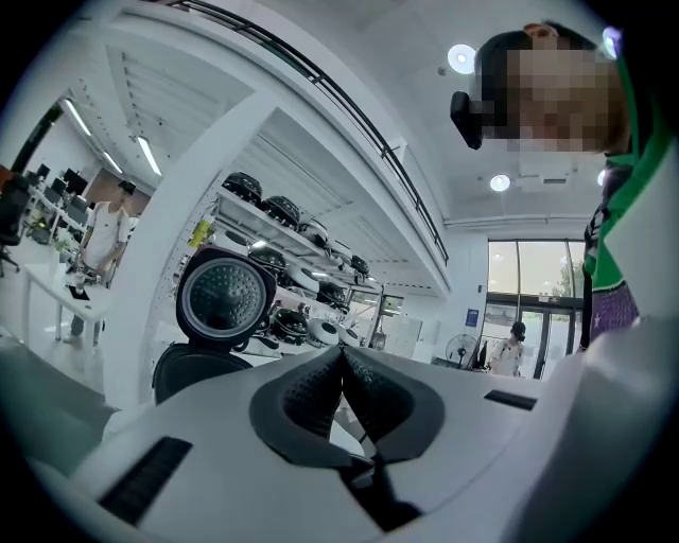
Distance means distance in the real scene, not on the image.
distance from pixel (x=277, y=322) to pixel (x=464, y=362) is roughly 445.7 centimeters
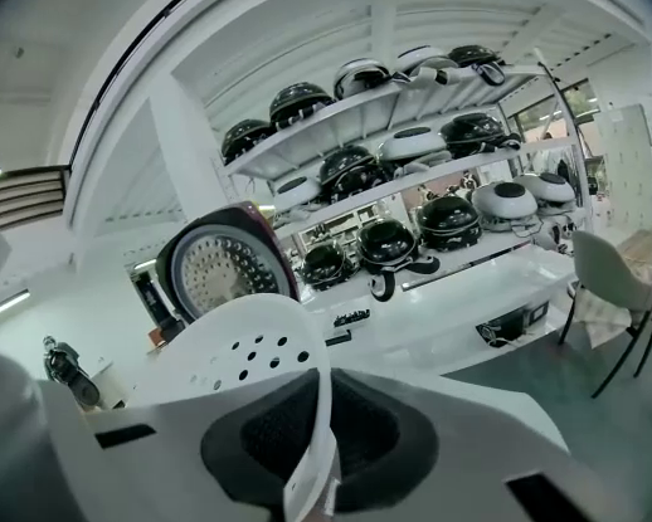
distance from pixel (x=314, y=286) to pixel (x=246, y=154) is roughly 81.8 centimeters
